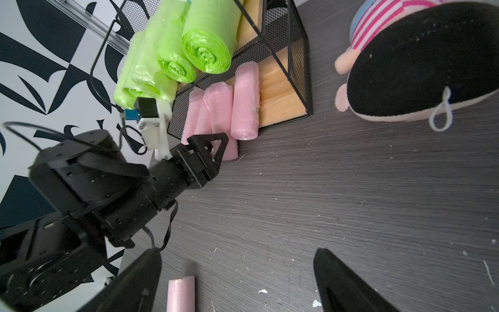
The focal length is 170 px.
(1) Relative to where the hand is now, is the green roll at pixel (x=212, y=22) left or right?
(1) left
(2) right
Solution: (1)
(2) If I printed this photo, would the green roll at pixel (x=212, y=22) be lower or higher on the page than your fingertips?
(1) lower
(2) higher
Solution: (2)
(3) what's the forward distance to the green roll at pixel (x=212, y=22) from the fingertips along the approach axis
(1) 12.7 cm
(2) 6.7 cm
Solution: (1)
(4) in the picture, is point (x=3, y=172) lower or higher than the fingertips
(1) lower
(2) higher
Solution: (2)
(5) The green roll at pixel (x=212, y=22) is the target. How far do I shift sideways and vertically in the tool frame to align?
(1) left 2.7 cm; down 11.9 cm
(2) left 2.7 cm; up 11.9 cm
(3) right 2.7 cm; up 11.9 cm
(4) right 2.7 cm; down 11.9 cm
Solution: (2)
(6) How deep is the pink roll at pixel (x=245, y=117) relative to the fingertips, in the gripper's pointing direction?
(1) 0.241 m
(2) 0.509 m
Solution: (1)
